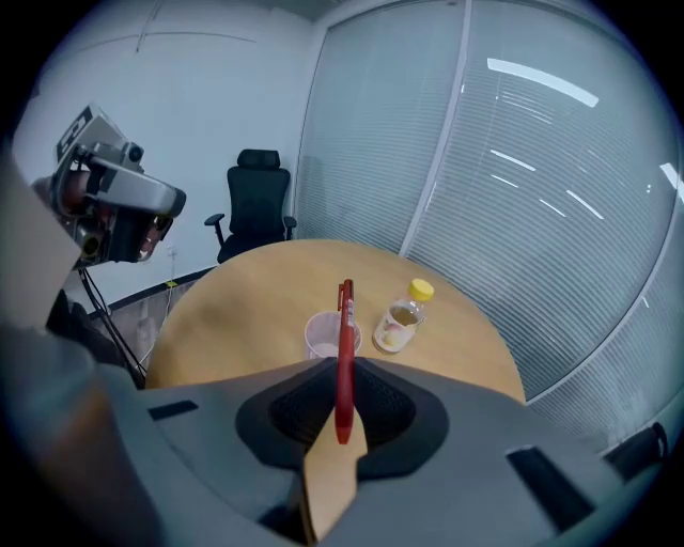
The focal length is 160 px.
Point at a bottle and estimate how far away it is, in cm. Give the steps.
Position in the image: (398, 327)
Edges: (390, 307), (417, 325)
Span in pixels = √((417 - 390)² + (325 - 307)²) = 32 px
Actual span ≈ 5.6 cm
Depth = focal length × actual span / span in pixels = 160 × 5.6 / 32 = 28.0 cm
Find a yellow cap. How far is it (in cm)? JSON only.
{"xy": [421, 290], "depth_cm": 24.3}
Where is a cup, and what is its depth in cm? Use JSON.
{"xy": [322, 333], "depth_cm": 28.6}
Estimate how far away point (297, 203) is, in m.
1.33
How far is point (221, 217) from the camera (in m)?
0.96
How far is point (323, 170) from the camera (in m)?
1.00
